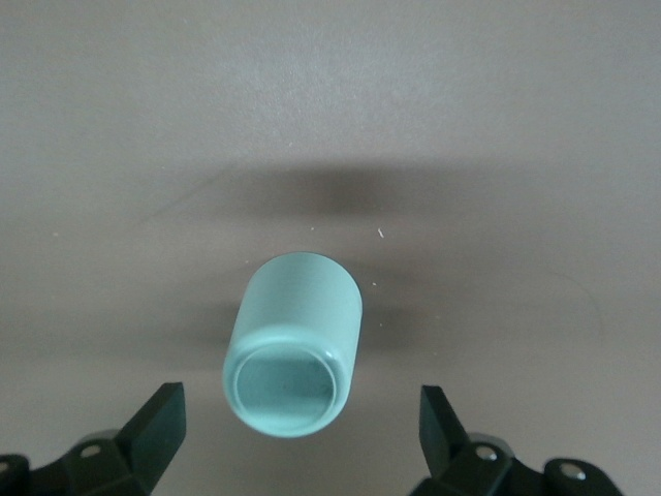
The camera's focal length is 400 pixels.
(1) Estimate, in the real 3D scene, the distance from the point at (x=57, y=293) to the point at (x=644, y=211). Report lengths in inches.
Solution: 14.2 in
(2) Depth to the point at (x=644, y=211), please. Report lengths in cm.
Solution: 23.1 cm
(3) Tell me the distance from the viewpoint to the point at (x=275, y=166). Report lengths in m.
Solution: 0.228 m
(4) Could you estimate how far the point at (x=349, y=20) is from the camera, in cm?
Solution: 20.7 cm
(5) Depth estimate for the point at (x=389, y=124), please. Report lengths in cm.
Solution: 22.0 cm
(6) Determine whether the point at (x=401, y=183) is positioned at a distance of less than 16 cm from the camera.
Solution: nope
